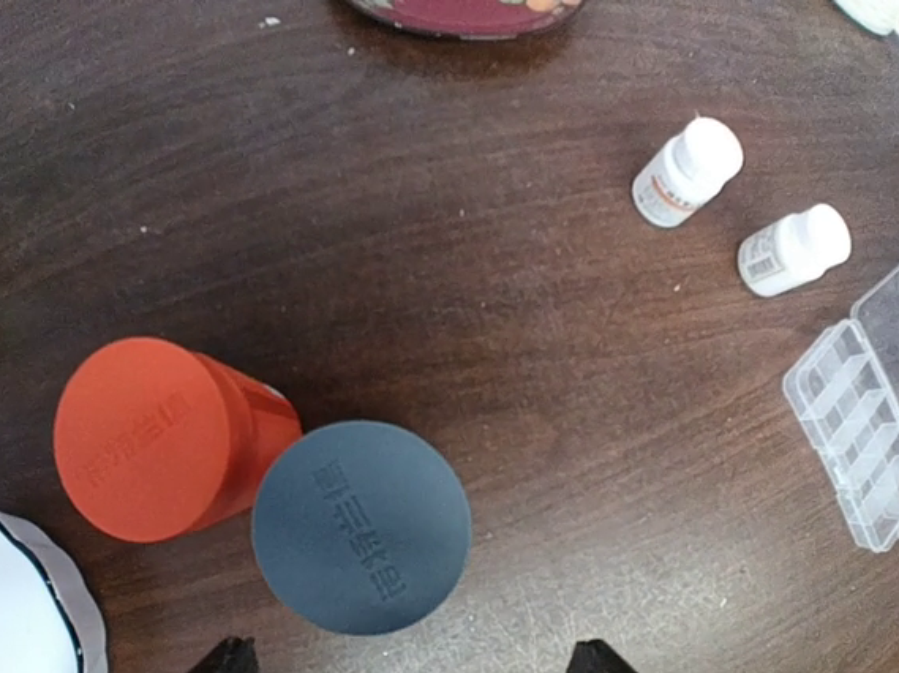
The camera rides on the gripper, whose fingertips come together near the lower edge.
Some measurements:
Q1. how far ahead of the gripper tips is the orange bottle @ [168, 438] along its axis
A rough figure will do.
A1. 4 centimeters

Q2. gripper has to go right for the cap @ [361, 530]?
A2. No

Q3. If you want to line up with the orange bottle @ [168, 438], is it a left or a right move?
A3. Left

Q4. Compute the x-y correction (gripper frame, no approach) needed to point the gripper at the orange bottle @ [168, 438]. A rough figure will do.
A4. Left by 6 centimeters; up by 3 centimeters

